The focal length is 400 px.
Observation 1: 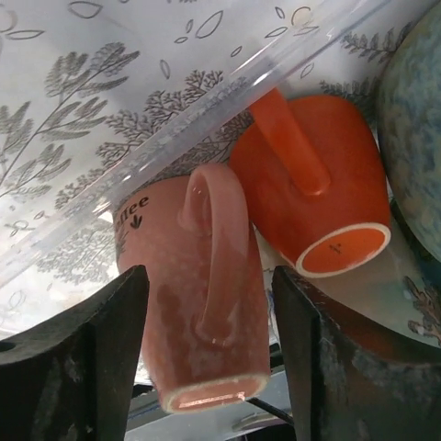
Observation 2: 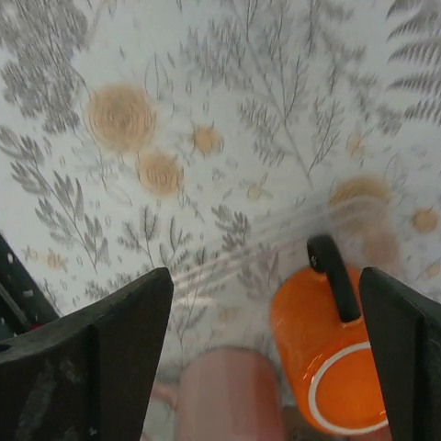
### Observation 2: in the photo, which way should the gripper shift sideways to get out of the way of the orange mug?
Left

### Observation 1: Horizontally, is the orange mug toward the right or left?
Right

